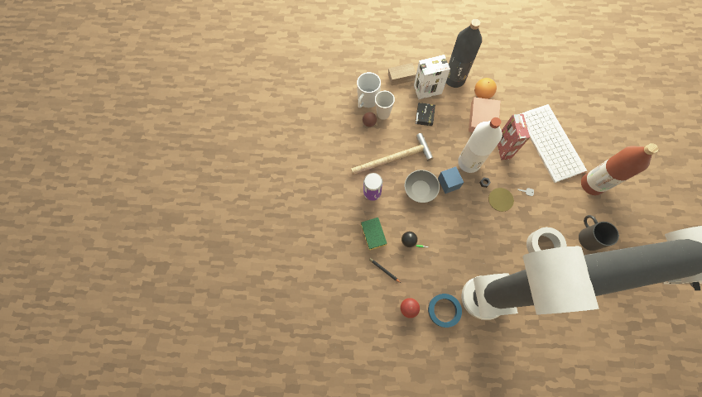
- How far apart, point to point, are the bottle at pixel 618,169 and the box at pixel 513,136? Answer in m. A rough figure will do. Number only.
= 0.3
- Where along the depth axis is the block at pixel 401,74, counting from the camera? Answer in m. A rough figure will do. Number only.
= 1.6
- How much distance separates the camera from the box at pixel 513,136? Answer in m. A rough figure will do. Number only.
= 1.3
